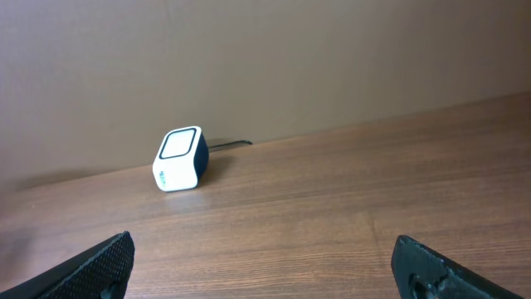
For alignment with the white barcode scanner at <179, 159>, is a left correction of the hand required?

Yes.

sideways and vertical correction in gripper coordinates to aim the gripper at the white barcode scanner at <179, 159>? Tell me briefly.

You'd move 0.16 m to the left and 0.16 m down.

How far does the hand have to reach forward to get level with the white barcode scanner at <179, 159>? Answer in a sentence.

The fingertips would draw level with the white barcode scanner at <179, 159> after a forward move of 0.38 m.

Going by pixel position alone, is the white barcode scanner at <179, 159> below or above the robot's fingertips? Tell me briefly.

In the photo, the white barcode scanner at <179, 159> is above the robot's fingertips.

